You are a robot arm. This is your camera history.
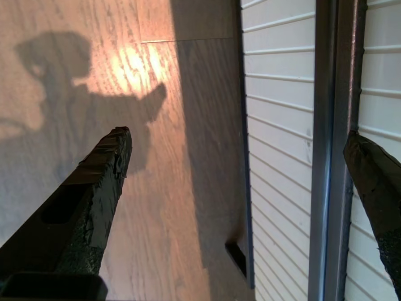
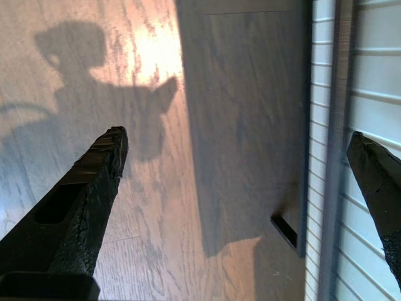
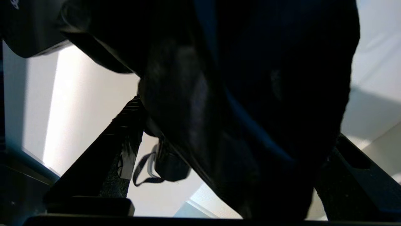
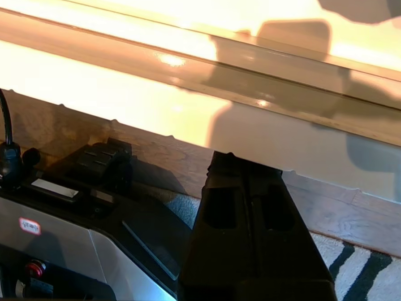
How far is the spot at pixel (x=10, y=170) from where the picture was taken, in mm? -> About 423 millimetres.
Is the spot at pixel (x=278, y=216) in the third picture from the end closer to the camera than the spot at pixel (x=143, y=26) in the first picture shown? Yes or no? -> No.
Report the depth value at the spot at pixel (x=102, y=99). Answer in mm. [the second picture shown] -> About 384 millimetres.
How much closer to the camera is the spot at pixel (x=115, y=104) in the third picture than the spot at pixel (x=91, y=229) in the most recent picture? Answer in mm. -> 126 millimetres.
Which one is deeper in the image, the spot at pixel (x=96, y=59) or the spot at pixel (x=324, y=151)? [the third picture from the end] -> The spot at pixel (x=96, y=59).
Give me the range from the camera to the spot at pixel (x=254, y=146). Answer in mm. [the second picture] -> About 451 millimetres.
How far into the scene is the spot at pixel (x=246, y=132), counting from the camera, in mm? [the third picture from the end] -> About 441 millimetres.
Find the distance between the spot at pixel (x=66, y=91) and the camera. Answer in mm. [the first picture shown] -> About 364 millimetres.
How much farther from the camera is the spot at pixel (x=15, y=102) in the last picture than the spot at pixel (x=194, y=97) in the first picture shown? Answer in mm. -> 230 millimetres.
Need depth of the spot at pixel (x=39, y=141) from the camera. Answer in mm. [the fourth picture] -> About 667 millimetres.
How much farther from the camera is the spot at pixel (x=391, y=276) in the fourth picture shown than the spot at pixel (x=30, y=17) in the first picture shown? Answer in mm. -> 215 millimetres.
